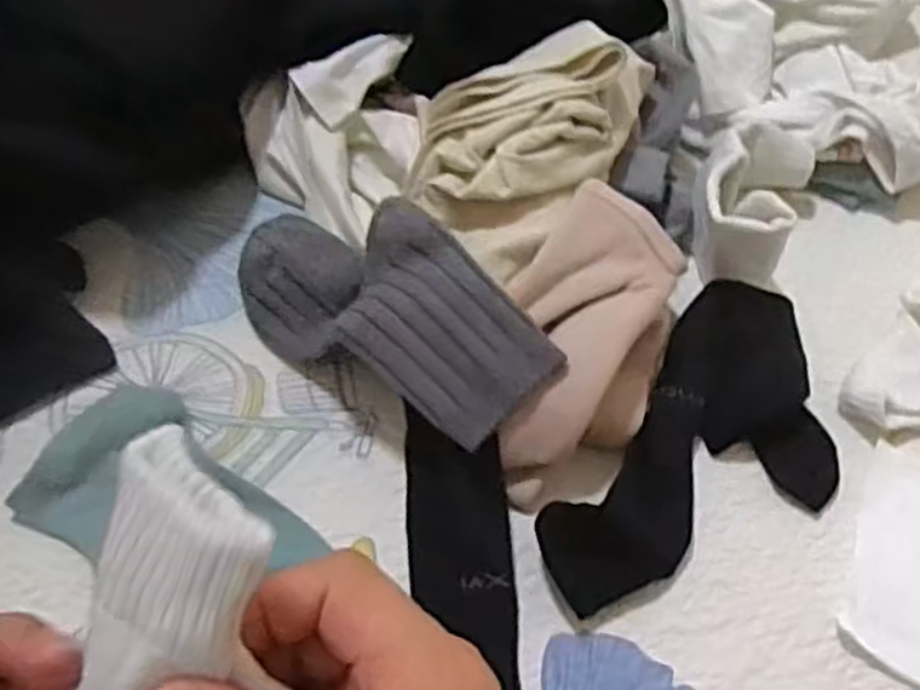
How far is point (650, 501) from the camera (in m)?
0.493
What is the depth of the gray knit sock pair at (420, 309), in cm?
52.4
